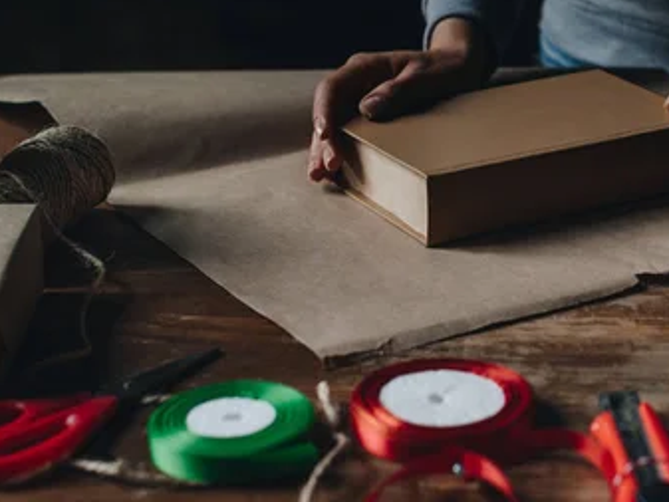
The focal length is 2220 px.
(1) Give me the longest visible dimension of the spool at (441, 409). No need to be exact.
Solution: around 0.1m
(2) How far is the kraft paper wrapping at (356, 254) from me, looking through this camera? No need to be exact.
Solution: around 1.5m
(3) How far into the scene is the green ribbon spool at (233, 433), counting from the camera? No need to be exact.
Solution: around 1.2m
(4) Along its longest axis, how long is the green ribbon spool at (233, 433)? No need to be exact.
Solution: around 0.1m
